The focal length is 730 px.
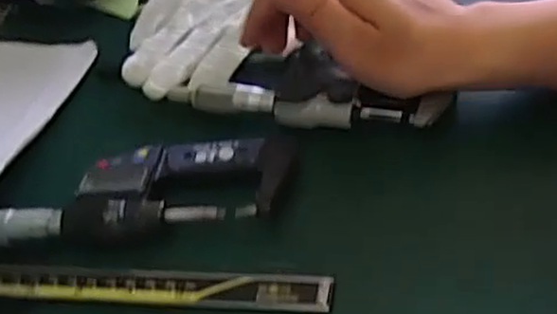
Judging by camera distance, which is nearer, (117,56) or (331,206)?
(331,206)

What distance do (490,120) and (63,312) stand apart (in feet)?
0.76

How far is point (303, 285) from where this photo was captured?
0.33 m

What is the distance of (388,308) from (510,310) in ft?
0.20

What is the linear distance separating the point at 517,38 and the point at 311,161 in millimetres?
122

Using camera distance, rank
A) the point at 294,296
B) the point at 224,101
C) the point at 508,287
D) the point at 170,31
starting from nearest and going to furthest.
the point at 294,296 < the point at 508,287 < the point at 224,101 < the point at 170,31

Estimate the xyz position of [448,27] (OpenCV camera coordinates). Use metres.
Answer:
(0.083, -0.063, 0.347)

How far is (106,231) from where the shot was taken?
36.4 cm

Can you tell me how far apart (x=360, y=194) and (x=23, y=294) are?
0.558 ft

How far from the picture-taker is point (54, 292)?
14.01 inches

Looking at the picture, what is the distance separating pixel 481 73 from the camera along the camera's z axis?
348 millimetres

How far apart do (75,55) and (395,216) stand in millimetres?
238

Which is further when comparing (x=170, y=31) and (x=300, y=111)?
(x=170, y=31)

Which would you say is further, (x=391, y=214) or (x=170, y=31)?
(x=170, y=31)

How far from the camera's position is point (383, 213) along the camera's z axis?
375 millimetres

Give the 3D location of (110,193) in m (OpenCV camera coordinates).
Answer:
(-0.083, 0.018, 0.374)

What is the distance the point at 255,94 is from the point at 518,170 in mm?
148

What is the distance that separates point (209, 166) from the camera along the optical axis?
1.249 feet

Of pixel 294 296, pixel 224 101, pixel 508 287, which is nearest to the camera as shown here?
pixel 294 296

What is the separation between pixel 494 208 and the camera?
365 millimetres

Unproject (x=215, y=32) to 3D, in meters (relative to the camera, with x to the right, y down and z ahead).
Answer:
(-0.038, -0.076, 0.451)

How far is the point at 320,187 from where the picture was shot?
379mm

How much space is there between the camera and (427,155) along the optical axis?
37.3 cm
